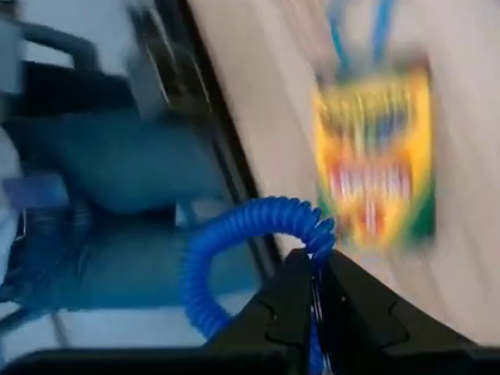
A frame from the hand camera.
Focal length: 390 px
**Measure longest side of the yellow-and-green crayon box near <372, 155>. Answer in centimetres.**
10.8 cm

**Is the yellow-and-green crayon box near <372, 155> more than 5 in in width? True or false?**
False

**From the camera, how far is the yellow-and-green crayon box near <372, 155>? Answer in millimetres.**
239 mm

